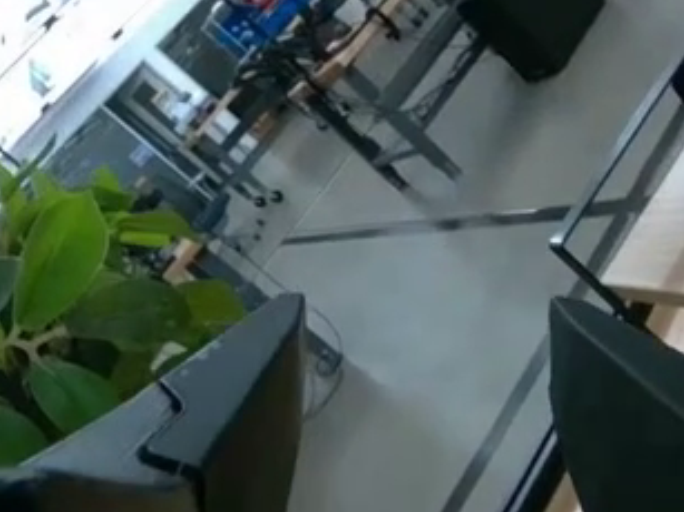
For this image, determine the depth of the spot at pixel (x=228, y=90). Around 439.0 cm.
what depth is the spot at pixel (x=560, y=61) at Maybe 369.4 cm.
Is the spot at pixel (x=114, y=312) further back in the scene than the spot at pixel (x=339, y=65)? no
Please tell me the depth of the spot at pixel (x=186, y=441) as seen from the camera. Roughly 6.4 cm.
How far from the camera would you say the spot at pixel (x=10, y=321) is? Depth: 24.0 cm.
